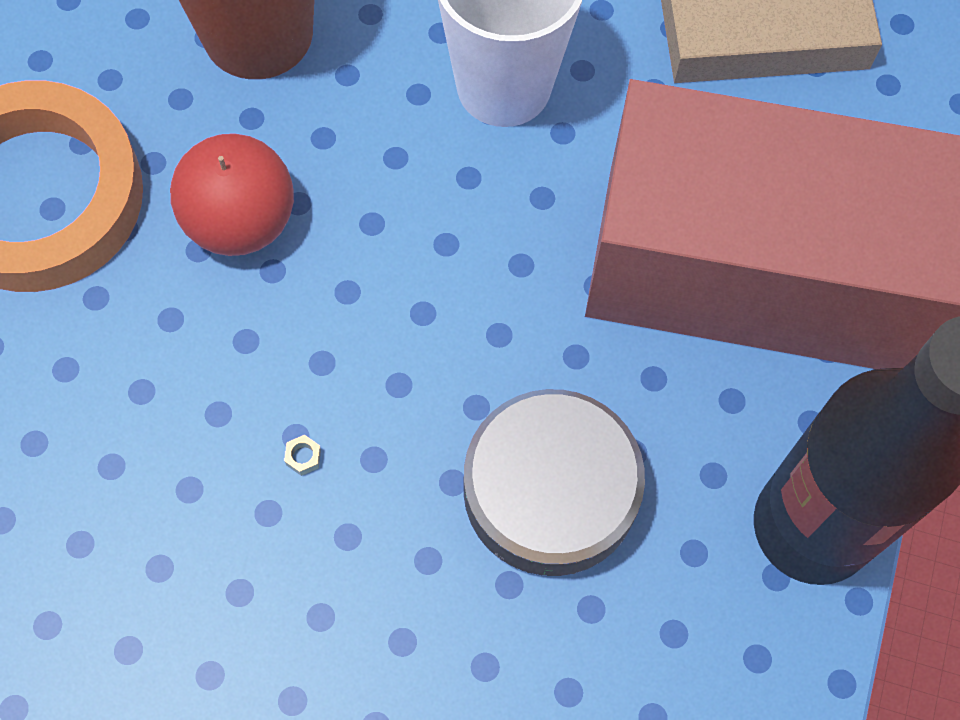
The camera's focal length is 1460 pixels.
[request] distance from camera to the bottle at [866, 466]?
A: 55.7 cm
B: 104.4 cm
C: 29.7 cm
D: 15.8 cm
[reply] A: 55.7 cm
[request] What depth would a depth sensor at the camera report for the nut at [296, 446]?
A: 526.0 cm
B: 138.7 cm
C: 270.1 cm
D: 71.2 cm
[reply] D: 71.2 cm
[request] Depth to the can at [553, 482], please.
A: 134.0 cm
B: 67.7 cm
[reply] B: 67.7 cm
